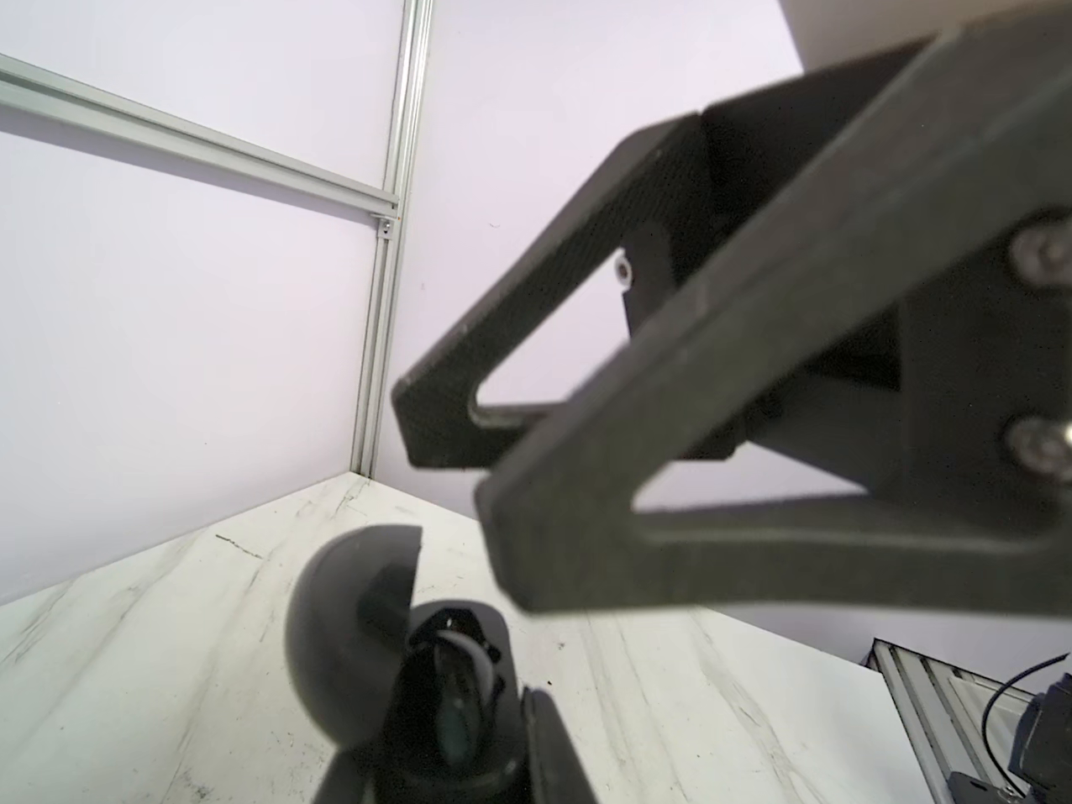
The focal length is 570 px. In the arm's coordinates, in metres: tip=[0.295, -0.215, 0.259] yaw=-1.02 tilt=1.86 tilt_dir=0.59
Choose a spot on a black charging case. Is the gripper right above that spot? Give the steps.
Black charging case: at (452, 788)
Spot straight below the gripper: (460, 725)
Error right in the picture ≈ -0.002 m
Error up in the picture ≈ -0.023 m
Picture right, in the arm's axes = (cos(yaw), sin(yaw)) = (cos(-1.02), sin(-1.02)) = (0.523, -0.852)
Picture up, in the arm's axes = (-sin(yaw), cos(yaw)) = (0.852, 0.523)
Move = error right * picture right + error up * picture up = -0.002 * (0.523, -0.852) + (-0.023) * (0.852, 0.523) = (-0.021, -0.010) m
Target = tip + move = (0.295, -0.215) + (-0.021, -0.010) = (0.274, -0.225) m
Length of the move = sqrt((-0.021)^2 + (-0.010)^2) = 0.023 m
Lined up (within 0.02 m)? 0.023 >= 0.02, so no
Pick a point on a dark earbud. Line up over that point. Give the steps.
Dark earbud: at (456, 694)
Spot straight below the gripper: (460, 725)
Error right in the picture ≈ -0.002 m
Error up in the picture ≈ -0.013 m, ignoring height (the point only appears above the landing spot because of the viewpoint)
Picture right, in the arm's axes = (cos(yaw), sin(yaw)) = (cos(-1.02), sin(-1.02)) = (0.523, -0.852)
Picture up, in the arm's axes = (-sin(yaw), cos(yaw)) = (0.852, 0.523)
Move = error right * picture right + error up * picture up = -0.002 * (0.523, -0.852) + (-0.013) * (0.852, 0.523) = (-0.012, -0.005) m
Target = tip + move = (0.295, -0.215) + (-0.012, -0.005) = (0.283, -0.220) m
Length of the move = sqrt((-0.012)^2 + (-0.005)^2) = 0.013 m
Lined up already (within 0.02 m)? 0.013 < 0.02, so yes
